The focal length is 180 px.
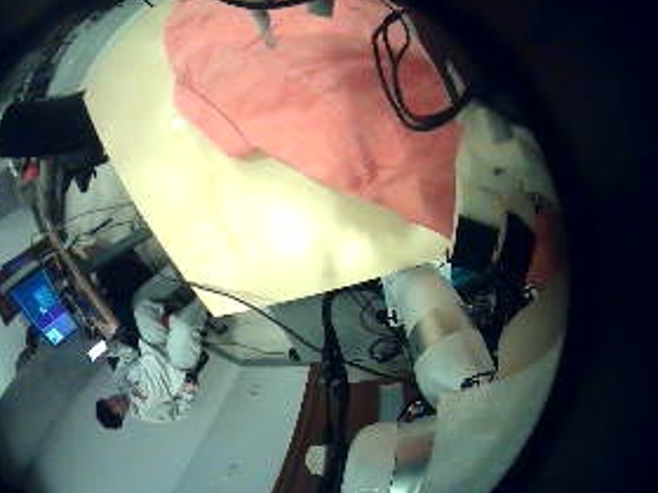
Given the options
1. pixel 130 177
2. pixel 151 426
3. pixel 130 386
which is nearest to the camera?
pixel 130 177

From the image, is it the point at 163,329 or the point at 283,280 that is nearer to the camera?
the point at 283,280

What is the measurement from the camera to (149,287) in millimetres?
628

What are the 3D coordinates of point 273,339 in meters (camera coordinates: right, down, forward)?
(-0.470, 0.877, 1.457)

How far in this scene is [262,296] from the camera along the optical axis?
0.301 metres

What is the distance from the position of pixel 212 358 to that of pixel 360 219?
2.248 meters

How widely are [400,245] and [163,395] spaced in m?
1.482

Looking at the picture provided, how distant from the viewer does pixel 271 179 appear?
0.225 m

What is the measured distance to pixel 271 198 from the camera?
0.234 metres

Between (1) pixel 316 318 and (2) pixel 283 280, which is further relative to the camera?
(1) pixel 316 318

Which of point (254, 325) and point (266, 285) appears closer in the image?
point (266, 285)

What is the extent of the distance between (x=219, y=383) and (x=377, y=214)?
2137 mm

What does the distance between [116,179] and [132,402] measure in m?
1.930

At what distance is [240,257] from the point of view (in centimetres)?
26.8

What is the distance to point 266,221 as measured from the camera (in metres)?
0.247

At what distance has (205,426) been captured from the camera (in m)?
0.786

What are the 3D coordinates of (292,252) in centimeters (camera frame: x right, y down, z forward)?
(-5.4, 0.8, 26.6)

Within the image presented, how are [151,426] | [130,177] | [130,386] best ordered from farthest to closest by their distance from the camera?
[151,426] > [130,386] > [130,177]

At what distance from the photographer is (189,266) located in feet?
0.903

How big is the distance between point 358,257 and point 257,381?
1850 millimetres

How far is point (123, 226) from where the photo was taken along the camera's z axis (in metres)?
0.934

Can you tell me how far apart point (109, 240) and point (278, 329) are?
7.482 ft

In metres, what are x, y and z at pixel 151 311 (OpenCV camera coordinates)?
(-0.990, 0.348, 0.605)
